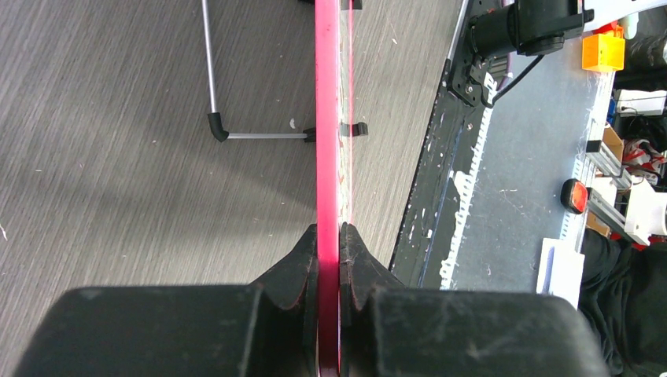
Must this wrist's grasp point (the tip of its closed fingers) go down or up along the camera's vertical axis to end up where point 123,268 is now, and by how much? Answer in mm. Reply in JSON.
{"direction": "down", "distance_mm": 45}

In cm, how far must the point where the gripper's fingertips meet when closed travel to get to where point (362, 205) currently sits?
26.5

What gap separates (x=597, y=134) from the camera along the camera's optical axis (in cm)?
81.7

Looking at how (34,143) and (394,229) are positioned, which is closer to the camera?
(34,143)

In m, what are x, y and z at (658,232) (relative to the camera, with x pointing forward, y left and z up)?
(0.872, -0.845, -0.107)

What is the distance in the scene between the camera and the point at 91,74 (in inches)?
10.01

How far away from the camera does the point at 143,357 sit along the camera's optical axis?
0.100 feet

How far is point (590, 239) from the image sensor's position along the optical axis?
0.950 metres

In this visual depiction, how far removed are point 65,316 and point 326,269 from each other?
67 millimetres

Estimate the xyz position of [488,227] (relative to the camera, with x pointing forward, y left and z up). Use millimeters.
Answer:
(565, -260, -61)

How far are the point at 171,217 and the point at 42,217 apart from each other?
0.282 feet

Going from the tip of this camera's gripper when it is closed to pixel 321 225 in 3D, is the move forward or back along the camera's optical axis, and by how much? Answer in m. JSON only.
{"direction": "back", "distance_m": 0.050}

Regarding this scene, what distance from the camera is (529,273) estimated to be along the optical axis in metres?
0.654

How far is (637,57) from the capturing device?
2539 millimetres

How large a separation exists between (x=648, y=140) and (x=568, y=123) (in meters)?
3.469

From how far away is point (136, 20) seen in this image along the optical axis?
10.59 inches

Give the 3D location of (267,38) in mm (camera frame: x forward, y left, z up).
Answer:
(332, 65, 150)

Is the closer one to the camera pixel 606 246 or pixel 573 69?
pixel 573 69

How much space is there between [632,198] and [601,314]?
0.342m

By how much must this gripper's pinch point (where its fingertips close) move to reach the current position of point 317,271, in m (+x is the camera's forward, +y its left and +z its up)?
(-0.057, 0.002, -0.004)

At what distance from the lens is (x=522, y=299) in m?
0.035

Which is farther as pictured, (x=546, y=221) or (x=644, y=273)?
(x=644, y=273)

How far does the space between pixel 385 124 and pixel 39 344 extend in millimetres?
418

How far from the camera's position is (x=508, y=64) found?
571 millimetres

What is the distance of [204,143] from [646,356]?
1290 millimetres

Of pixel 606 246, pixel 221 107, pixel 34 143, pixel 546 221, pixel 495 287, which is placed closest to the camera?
pixel 34 143

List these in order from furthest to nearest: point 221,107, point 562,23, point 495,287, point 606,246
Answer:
point 606,246 → point 495,287 → point 562,23 → point 221,107
